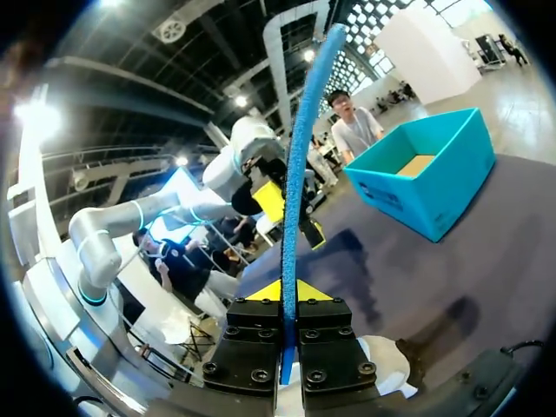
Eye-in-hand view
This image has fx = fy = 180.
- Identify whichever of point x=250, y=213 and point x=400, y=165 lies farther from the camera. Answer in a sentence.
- It would be point x=400, y=165.
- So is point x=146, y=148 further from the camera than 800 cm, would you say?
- no
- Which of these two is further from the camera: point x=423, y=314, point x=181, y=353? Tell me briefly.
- Probably point x=181, y=353.
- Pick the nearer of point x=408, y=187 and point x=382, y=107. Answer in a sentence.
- Point x=408, y=187 is nearer.
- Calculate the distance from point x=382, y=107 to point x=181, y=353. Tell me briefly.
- About 871.1 cm, straight-line.
